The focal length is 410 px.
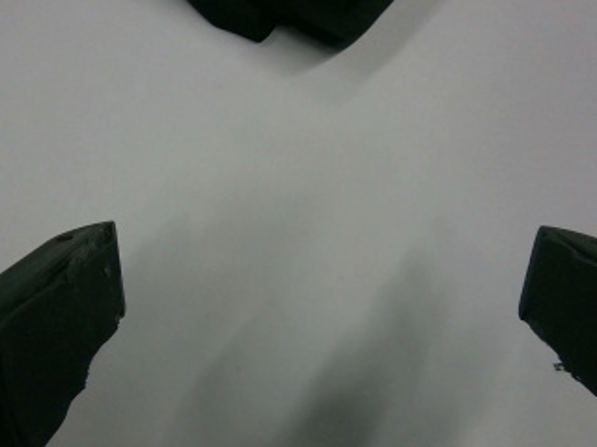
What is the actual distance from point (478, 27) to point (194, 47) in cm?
15.7

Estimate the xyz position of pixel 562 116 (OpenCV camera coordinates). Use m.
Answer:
(0.129, -0.053, 0.201)

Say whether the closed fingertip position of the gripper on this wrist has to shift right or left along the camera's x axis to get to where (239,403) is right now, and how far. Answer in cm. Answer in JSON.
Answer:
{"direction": "left", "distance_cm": 2.4}

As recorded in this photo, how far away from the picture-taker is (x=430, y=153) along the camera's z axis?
0.180m

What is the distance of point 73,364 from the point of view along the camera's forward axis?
0.231 ft

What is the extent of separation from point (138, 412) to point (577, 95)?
0.243m

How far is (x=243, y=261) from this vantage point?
147 mm

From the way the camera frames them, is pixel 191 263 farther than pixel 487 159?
No

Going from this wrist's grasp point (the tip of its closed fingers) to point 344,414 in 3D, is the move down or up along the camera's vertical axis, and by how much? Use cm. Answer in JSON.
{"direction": "down", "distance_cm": 5.2}

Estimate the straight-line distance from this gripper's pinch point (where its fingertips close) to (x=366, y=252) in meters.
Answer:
0.045

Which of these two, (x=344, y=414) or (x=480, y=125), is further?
(x=480, y=125)

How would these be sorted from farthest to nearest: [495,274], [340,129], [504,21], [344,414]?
[504,21], [340,129], [495,274], [344,414]

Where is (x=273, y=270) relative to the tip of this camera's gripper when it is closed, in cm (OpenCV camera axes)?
(-1.5, 1.0, 3.3)

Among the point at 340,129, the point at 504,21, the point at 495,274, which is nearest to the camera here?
the point at 495,274

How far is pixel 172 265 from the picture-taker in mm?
144

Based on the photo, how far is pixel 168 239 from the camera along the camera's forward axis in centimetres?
14.8

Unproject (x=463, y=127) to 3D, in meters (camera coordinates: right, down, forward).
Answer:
(0.076, -0.045, 0.190)

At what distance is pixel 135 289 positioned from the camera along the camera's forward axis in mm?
138

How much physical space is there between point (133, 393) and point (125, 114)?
0.381 ft

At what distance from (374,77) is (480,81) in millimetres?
55

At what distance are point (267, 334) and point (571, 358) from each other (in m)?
0.085

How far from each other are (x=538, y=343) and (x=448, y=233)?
0.160 feet

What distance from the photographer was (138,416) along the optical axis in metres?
0.120

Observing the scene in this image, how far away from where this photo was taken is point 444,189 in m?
0.172

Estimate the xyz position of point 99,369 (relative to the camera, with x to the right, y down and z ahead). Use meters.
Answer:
(-0.063, 0.046, 0.125)

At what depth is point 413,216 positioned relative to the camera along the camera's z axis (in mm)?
164
